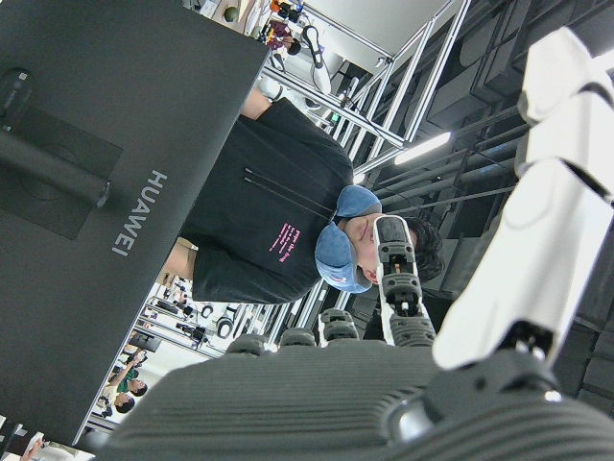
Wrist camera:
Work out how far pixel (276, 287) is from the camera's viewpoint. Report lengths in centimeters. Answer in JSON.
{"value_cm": 113.4}
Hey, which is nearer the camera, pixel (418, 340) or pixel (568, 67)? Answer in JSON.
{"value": "pixel (568, 67)"}
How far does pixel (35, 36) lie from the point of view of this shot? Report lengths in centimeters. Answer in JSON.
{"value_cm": 53.3}
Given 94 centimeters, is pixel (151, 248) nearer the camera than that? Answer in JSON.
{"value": true}
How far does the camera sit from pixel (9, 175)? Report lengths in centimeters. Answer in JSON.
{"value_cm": 50.7}
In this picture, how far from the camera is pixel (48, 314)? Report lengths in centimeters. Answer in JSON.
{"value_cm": 49.7}
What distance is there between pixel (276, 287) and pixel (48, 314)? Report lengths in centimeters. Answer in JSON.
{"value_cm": 67.3}
